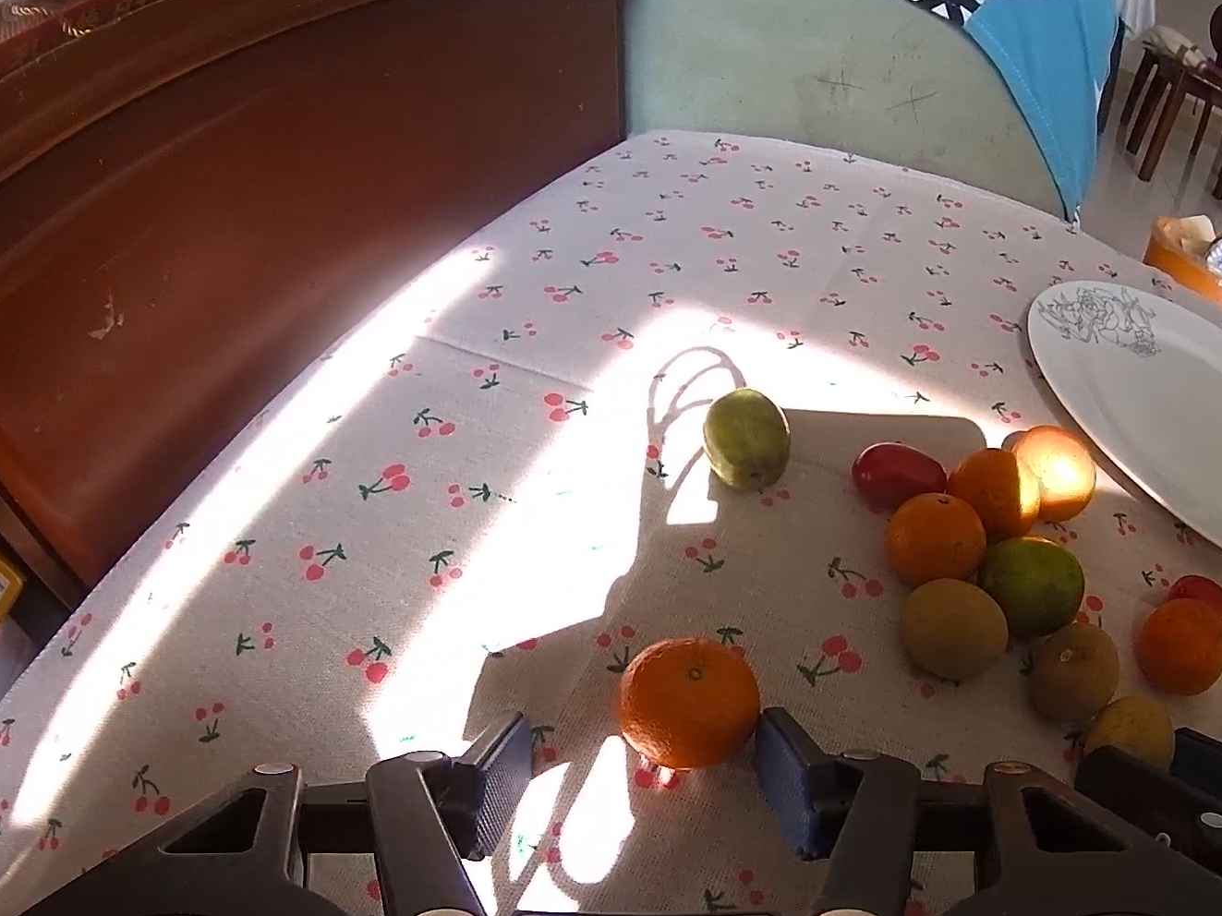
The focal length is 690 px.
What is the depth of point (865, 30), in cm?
32.1
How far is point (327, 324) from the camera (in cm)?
27.0
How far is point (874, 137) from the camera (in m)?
0.377
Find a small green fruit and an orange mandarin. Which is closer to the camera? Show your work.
Small green fruit: at (745, 450), depth ~ 21.0 cm
Orange mandarin: at (690, 702), depth ~ 15.2 cm
Comparison: 15.2 < 21.0
Answer: orange mandarin
